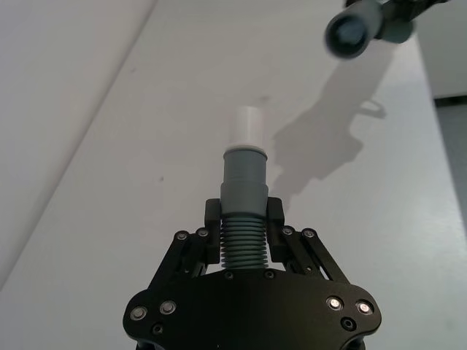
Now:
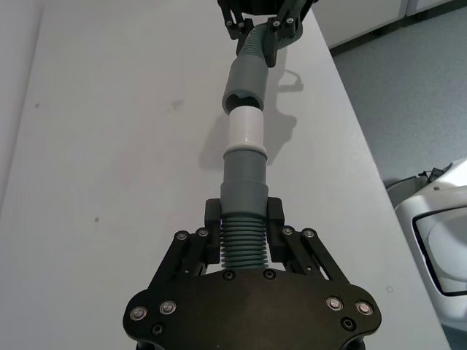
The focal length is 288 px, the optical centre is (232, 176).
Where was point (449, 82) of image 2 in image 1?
out of view
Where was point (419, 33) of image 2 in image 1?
out of view
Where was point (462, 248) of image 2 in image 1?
out of view
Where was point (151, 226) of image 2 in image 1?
hidden
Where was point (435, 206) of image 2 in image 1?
out of view
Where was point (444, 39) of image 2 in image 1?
out of view
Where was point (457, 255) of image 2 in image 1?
out of view
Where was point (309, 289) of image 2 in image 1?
on the gripper
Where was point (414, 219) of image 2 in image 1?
out of view
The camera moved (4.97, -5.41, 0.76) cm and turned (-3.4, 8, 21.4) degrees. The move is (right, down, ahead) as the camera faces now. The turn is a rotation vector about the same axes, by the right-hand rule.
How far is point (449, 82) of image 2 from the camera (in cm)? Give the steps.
Match in image 1: out of view, so can't triangulate
Estimated depth ≈ 96.7 cm
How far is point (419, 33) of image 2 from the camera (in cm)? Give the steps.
Match in image 1: out of view, so can't triangulate
Estimated depth ≈ 110.1 cm
